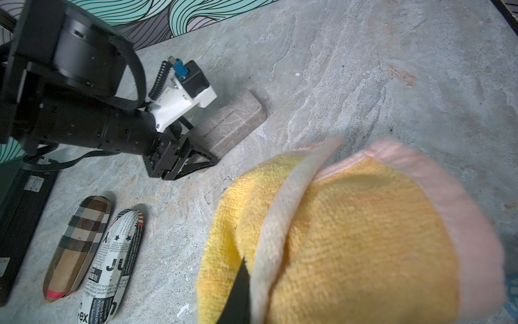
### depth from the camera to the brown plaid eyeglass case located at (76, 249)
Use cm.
32

